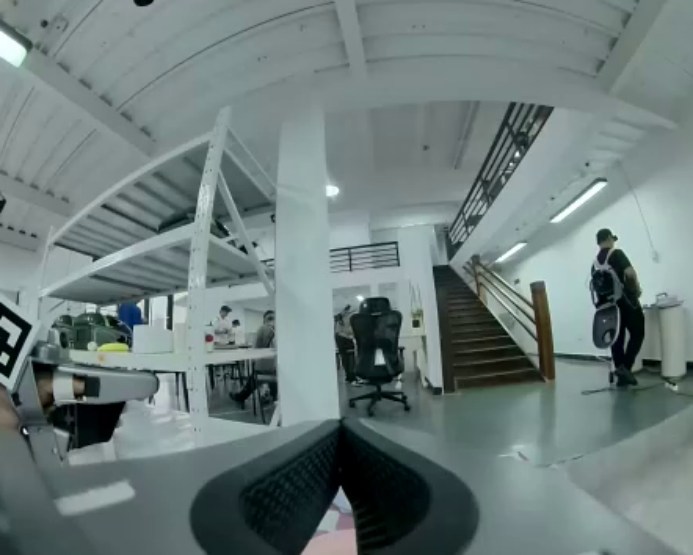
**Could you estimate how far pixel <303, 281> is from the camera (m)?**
1.07 m.

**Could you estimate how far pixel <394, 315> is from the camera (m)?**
2.28 m.

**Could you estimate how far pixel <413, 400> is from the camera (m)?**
2.39 m.

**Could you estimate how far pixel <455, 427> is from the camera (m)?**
1.56 m.

